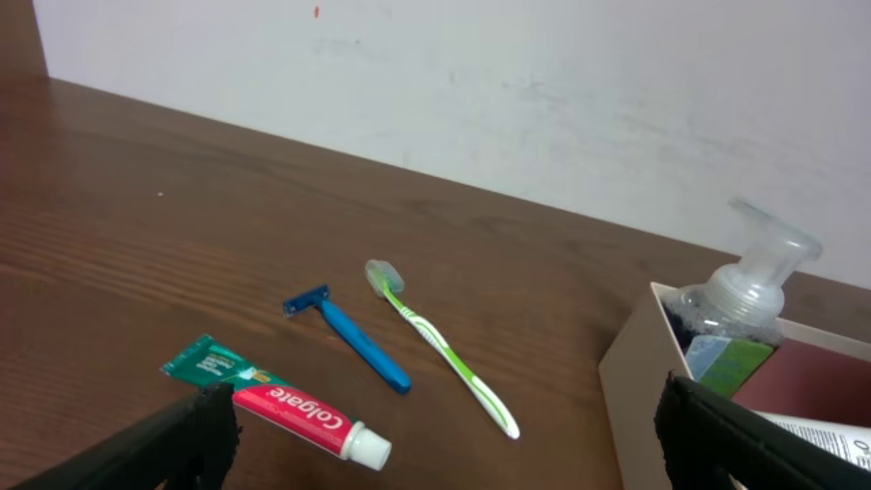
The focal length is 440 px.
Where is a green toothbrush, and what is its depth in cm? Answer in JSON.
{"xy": [383, 276], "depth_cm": 38.4}
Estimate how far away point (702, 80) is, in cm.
52.9
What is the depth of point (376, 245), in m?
0.449
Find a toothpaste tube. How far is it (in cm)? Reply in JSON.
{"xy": [207, 365], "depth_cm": 27.3}
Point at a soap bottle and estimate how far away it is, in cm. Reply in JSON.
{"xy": [730, 306], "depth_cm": 27.8}
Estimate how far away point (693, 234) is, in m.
0.633
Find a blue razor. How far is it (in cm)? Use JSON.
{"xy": [316, 298], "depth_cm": 34.6}
